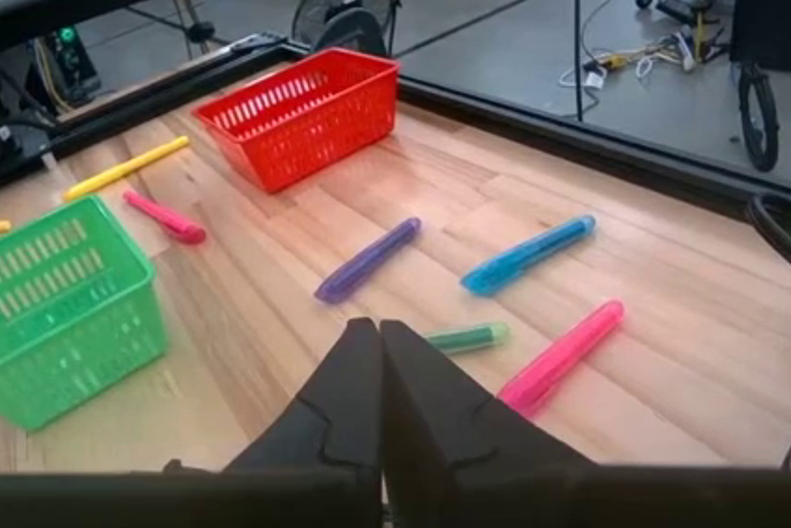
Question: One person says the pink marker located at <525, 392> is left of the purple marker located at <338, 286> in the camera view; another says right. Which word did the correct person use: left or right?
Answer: right

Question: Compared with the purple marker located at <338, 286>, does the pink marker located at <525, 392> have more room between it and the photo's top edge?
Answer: yes

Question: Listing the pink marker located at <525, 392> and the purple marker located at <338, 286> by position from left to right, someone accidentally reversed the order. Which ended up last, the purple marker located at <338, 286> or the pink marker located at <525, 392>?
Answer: the purple marker

